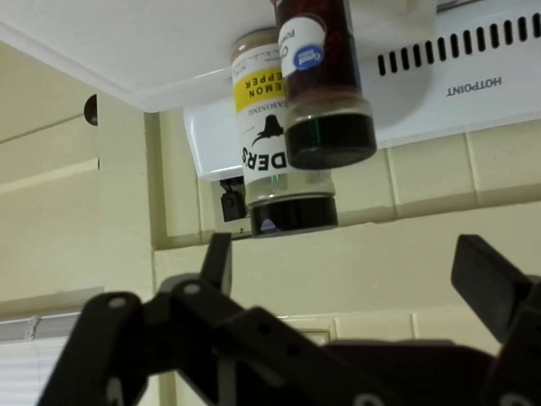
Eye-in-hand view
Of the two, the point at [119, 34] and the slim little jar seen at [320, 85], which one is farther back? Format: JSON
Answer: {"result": "point at [119, 34]"}
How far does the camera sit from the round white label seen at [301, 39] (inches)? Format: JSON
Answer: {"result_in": 8.8}
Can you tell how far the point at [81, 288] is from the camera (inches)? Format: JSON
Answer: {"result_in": 30.3}
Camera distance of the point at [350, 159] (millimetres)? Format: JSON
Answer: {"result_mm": 228}
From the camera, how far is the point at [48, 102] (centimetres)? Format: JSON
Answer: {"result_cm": 85.2}
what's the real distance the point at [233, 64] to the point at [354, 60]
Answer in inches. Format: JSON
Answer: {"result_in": 4.7}
